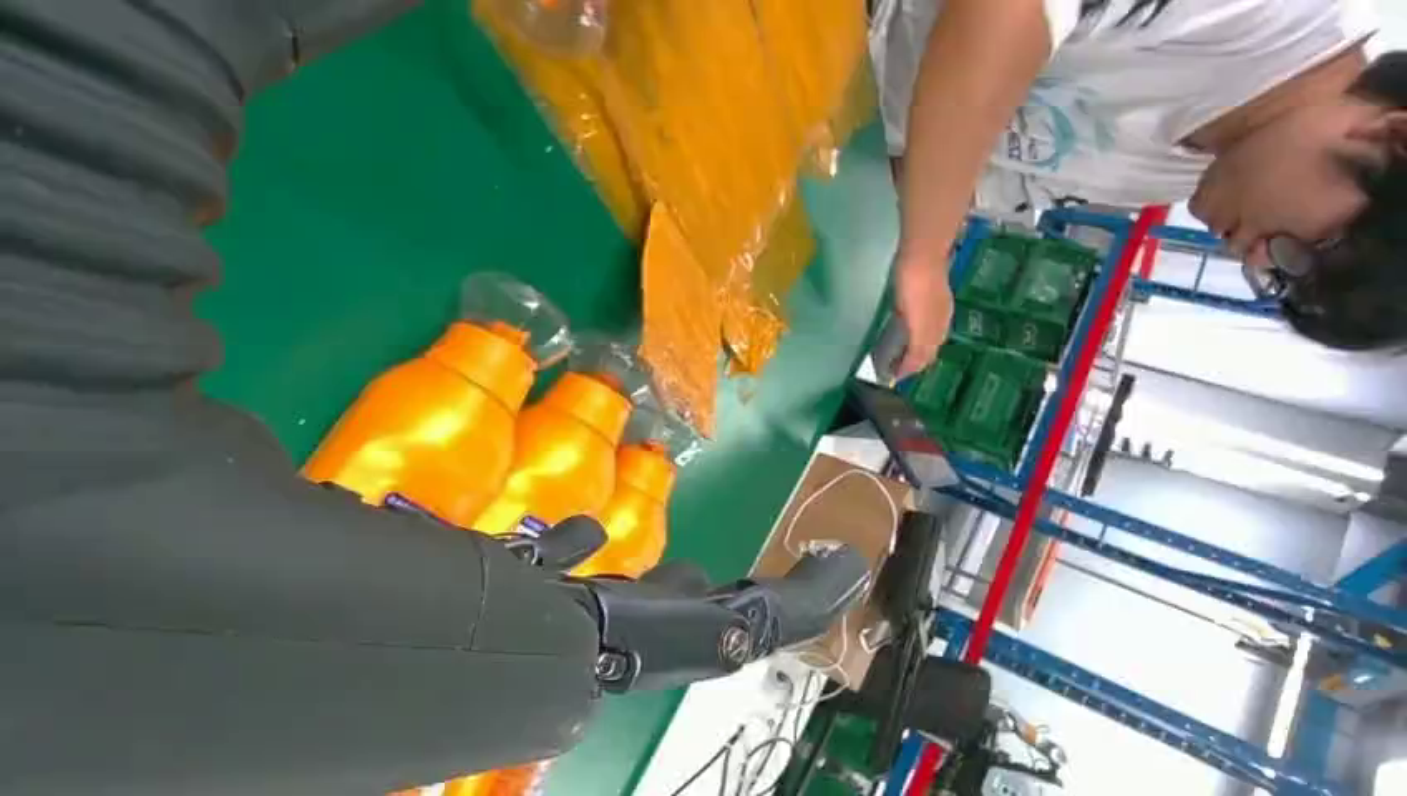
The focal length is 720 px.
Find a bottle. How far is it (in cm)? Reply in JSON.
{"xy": [417, 446], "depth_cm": 31.6}
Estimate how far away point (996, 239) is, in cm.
295.4
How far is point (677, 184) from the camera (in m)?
0.486
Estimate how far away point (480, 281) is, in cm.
37.1
